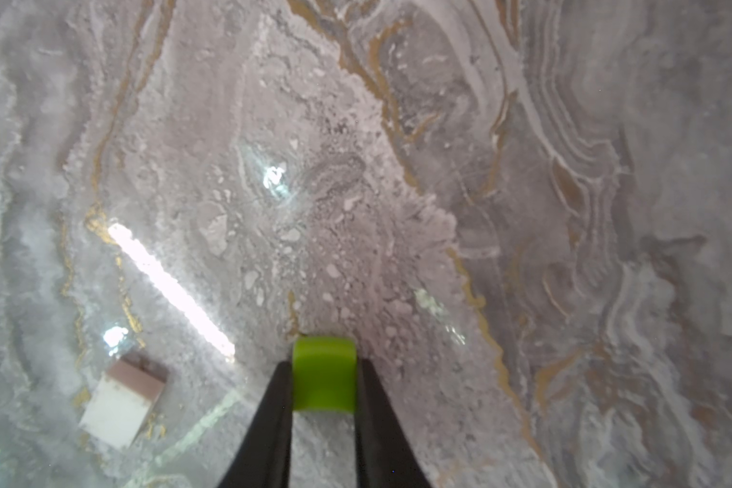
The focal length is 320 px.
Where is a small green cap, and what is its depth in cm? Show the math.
Location: (325, 356)
Edge pixels: (293, 373), (355, 375)
Span in pixels = sqrt((355 - 293)**2 + (375 - 373)**2) = 62 px
Physical span ~ 1.7 cm
Distance from the camera = focal length * physical span / span in pixels = 320 * 1.7 / 62 = 8.8 cm
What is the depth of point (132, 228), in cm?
9.2
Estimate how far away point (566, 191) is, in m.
0.090
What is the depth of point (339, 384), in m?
0.090
